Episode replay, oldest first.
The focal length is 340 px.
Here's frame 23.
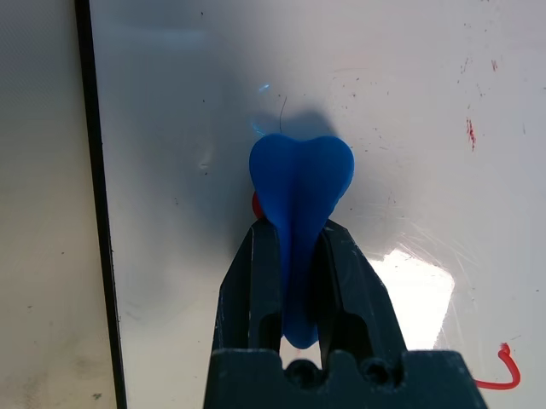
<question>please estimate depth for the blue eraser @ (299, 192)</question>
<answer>108mm</answer>
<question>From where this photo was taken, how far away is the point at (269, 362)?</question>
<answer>62mm</answer>
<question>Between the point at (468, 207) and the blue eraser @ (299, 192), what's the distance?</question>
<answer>75mm</answer>
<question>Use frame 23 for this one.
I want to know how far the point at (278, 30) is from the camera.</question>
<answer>119mm</answer>
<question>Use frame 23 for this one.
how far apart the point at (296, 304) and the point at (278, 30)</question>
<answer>96mm</answer>
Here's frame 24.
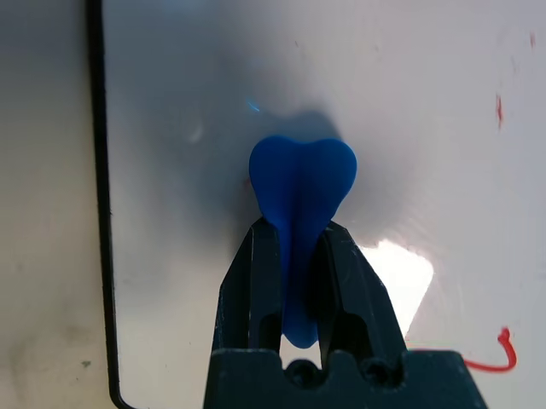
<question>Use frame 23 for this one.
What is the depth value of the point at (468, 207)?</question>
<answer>134mm</answer>
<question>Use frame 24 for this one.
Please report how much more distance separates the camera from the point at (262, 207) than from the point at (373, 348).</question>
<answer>38mm</answer>
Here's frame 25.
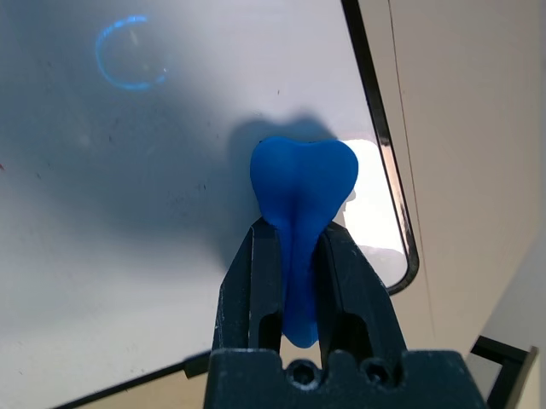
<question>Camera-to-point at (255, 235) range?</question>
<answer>103mm</answer>
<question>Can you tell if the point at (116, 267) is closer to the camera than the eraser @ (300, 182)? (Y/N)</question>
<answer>N</answer>
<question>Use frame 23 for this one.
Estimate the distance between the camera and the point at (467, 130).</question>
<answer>126mm</answer>
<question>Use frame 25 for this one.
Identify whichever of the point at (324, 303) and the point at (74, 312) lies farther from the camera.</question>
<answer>The point at (74, 312)</answer>
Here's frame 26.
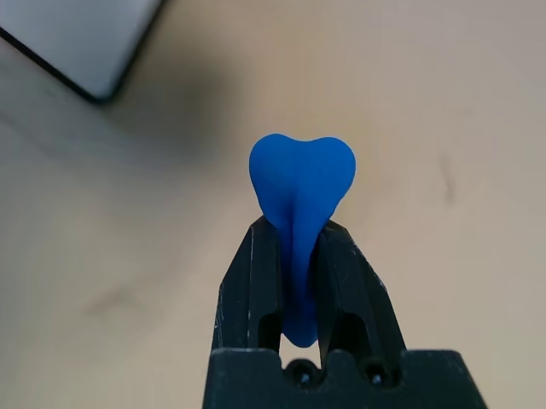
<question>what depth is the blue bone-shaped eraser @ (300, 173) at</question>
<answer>106mm</answer>
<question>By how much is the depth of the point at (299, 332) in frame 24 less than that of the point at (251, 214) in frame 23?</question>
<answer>22mm</answer>
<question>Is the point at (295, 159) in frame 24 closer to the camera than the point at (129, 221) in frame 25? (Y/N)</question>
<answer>Y</answer>
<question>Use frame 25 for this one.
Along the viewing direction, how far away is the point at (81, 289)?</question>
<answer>145mm</answer>
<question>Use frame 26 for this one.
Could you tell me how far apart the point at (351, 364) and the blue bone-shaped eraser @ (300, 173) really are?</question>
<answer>59mm</answer>
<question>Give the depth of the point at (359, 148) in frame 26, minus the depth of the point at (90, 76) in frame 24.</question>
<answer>105mm</answer>
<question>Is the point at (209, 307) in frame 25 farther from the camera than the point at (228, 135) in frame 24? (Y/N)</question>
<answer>Y</answer>
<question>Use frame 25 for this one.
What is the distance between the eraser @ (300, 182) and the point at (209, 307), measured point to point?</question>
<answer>84mm</answer>
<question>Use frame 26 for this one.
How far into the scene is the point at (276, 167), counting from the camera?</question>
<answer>106mm</answer>
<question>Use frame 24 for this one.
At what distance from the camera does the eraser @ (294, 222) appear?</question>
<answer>111mm</answer>
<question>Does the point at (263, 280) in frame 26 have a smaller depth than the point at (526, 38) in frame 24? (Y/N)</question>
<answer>Y</answer>
